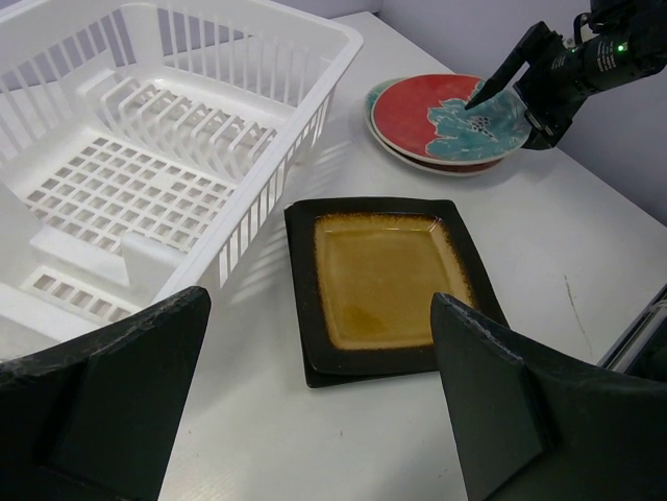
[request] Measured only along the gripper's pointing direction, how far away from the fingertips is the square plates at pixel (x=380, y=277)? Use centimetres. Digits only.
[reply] 17.1
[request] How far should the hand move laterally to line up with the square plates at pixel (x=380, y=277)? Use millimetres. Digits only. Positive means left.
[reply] -54
